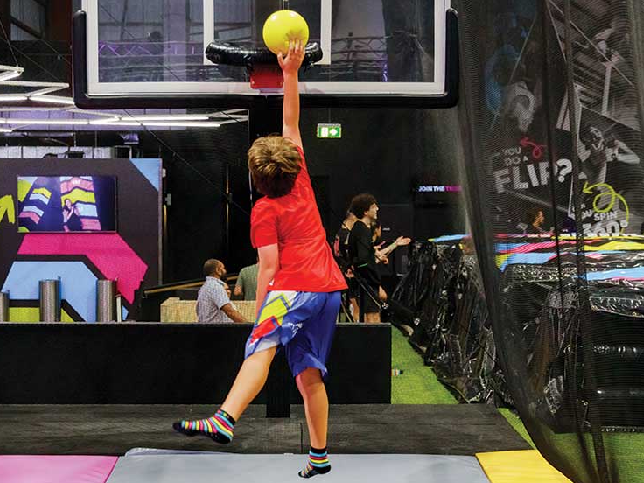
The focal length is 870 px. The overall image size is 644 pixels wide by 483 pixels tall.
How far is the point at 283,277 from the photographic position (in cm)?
314

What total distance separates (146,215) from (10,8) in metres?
2.30

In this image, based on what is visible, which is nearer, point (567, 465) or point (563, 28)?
point (563, 28)

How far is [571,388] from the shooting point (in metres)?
3.39

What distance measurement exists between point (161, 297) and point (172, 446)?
11.7 ft

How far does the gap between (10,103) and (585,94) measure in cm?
759

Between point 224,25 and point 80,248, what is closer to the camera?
point 224,25

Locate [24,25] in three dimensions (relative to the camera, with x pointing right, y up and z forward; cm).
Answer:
(-282, 204, 813)

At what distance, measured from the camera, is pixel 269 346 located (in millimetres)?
3147

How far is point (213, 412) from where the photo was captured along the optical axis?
5.01 metres

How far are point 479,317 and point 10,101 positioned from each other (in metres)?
5.58

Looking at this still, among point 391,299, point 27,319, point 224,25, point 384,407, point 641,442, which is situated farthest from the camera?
point 391,299

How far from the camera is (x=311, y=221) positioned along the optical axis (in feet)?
10.4

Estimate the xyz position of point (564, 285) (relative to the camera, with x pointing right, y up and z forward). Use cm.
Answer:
(91, -17, 333)

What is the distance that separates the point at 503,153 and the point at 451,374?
3352 mm

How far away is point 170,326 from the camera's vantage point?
5.18 m

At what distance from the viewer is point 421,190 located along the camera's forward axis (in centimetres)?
1017

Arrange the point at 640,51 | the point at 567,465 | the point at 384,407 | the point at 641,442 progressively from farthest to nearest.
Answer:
the point at 384,407 > the point at 567,465 > the point at 641,442 > the point at 640,51

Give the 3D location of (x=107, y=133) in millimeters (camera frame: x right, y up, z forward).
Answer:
(-2313, 1164, 9297)

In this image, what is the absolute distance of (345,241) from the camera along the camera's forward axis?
7344 millimetres

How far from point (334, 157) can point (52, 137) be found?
3.07 m

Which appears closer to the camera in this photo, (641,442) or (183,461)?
(641,442)

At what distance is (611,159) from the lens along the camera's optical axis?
2674 mm
